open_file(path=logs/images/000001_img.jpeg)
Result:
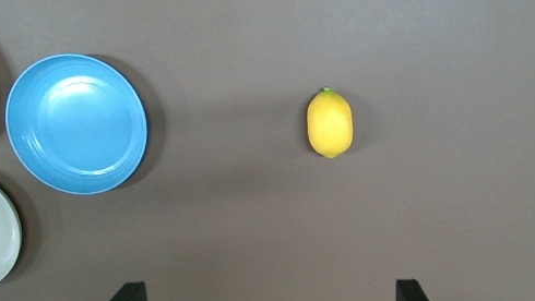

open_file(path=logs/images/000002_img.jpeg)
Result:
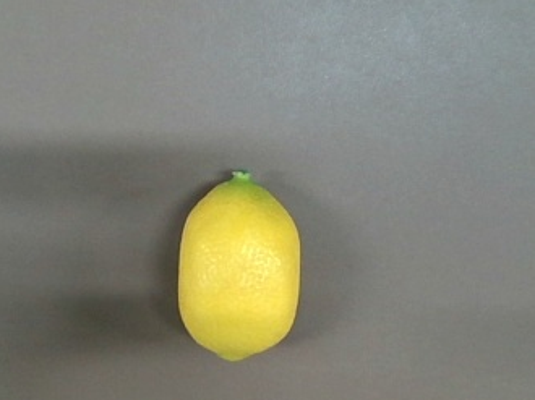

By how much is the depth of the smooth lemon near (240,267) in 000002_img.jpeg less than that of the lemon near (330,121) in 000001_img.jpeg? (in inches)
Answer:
9.9
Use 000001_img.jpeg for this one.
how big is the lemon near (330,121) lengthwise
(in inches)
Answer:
3.6
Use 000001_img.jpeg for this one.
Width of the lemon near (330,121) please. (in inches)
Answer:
2.4
